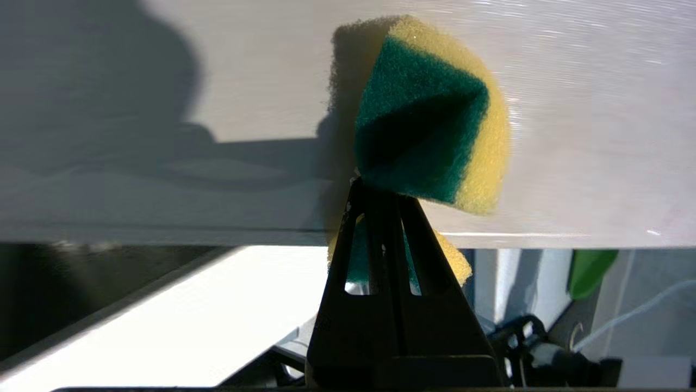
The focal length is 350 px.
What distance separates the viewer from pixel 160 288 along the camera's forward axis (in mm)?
223

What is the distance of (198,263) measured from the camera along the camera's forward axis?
0.781 feet

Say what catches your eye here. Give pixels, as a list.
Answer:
- sponge (429,120)

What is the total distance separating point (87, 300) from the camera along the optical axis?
0.232 meters

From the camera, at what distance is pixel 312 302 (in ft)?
0.982

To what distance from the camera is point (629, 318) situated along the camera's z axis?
3.081 ft

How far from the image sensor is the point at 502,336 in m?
0.552

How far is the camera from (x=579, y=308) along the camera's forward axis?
0.840m

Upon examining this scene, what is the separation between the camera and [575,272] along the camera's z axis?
2.437 ft
